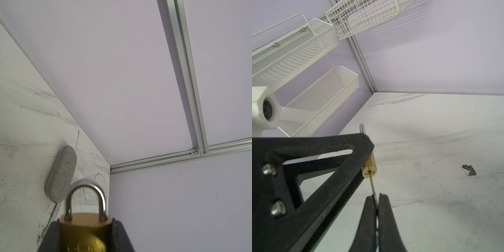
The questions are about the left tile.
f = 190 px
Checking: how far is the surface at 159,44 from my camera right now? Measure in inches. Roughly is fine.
21in

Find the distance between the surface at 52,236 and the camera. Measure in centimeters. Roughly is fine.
7cm

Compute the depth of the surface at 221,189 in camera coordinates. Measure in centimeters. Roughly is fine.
75cm

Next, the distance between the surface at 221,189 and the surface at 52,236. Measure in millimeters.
782mm

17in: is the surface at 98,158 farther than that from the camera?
yes

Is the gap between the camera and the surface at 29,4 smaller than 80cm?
yes

